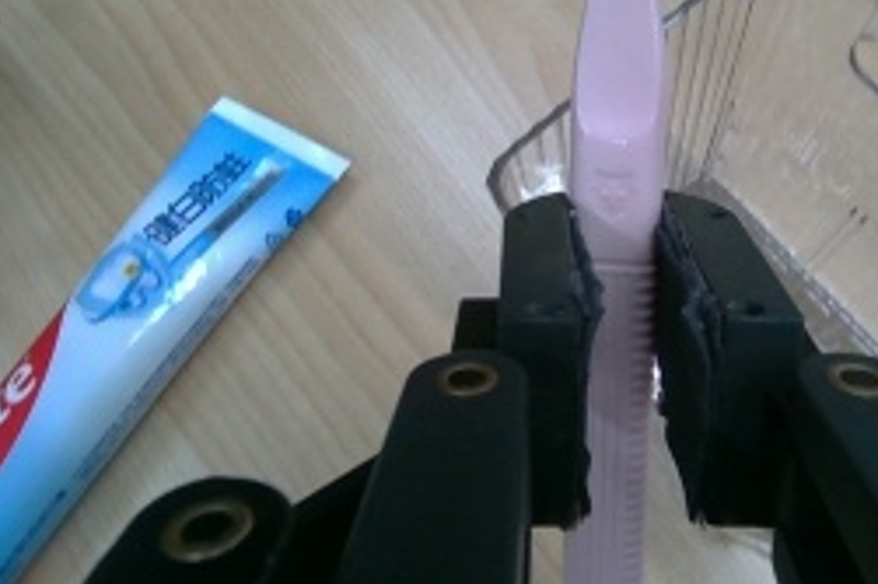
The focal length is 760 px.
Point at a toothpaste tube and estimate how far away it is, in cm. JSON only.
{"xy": [253, 173], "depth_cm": 26.9}
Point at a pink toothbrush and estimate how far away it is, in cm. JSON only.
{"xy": [617, 110], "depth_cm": 8.7}
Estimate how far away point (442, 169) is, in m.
0.280
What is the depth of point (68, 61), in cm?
30.6
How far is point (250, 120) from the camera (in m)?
0.279
